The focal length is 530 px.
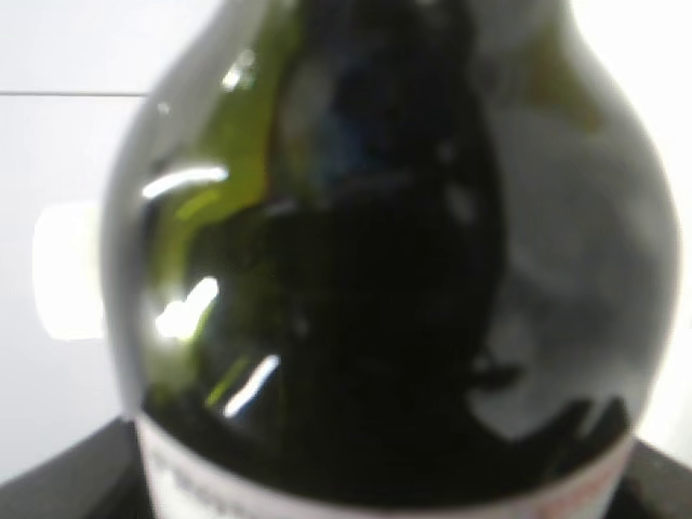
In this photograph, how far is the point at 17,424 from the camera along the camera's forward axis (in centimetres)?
30.3

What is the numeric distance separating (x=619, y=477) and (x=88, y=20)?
41.5 cm

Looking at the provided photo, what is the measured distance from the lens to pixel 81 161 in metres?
0.355

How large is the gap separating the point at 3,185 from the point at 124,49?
0.123 meters

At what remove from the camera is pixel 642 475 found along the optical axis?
2.86 inches

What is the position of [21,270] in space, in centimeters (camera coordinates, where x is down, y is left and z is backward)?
(1.6, 20.1, -32.8)

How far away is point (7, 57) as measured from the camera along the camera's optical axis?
35.9cm

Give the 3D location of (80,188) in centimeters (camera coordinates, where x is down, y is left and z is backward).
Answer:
(-3.6, 17.6, -35.1)

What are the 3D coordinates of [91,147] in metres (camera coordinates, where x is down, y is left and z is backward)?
(-0.065, 0.172, -0.358)

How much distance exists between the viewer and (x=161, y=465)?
7.7 centimetres

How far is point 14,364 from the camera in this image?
1.026ft

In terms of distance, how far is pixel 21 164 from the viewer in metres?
0.347

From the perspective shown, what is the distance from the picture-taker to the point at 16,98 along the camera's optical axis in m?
0.356

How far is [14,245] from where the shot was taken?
0.332m
